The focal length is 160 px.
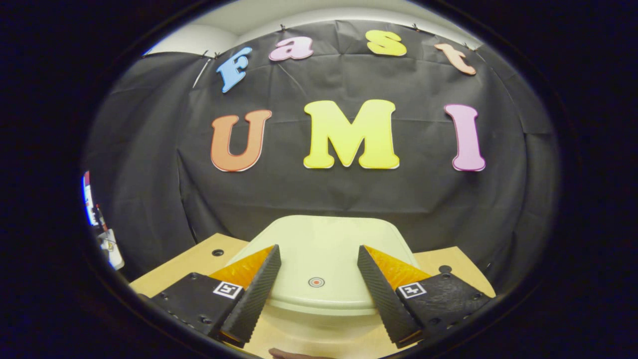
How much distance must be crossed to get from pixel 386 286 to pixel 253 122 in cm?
71.3

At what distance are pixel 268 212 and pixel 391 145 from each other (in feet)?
1.817

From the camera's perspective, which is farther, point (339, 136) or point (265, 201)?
point (265, 201)

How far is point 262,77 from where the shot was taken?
0.554 metres

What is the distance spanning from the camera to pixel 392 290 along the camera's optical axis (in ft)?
0.222

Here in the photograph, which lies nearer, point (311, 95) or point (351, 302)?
point (351, 302)

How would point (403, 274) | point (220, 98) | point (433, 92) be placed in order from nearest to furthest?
point (403, 274)
point (433, 92)
point (220, 98)

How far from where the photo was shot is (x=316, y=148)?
576 mm

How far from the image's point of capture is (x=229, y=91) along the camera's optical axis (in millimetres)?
580

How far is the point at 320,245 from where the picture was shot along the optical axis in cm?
19.3

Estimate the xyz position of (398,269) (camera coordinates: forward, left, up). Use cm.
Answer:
(9.7, -6.1, -7.6)

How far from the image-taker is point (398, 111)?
0.481 meters

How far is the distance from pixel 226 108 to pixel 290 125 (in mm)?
380

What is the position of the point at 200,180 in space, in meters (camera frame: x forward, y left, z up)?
(0.630, 0.604, 0.020)

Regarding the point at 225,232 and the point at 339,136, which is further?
the point at 225,232

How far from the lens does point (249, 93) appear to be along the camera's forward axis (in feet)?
1.890

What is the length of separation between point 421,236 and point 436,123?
0.507 m

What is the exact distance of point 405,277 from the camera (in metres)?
0.082

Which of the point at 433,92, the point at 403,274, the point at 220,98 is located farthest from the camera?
the point at 220,98

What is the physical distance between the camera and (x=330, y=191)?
58.8cm

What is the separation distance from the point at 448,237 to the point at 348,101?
76.3 cm

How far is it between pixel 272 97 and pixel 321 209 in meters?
0.575

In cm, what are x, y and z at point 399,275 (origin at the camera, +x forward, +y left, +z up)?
(8.7, -5.8, -7.6)
